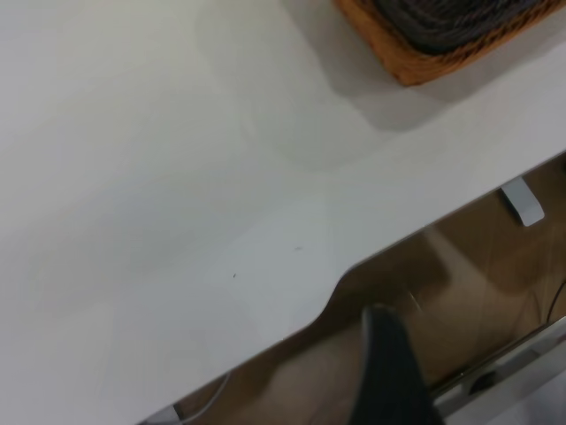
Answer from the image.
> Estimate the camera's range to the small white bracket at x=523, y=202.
133.6 cm from the camera.
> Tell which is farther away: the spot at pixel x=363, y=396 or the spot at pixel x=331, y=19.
the spot at pixel x=331, y=19
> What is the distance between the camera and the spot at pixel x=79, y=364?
42.3 cm, roughly.
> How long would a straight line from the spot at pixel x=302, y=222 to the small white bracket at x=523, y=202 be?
Estimated: 103.8 cm.
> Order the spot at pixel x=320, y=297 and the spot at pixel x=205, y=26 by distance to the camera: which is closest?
the spot at pixel x=320, y=297
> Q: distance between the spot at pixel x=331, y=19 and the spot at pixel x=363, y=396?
Roughly 49.0 cm.
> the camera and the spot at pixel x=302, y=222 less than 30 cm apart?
No.
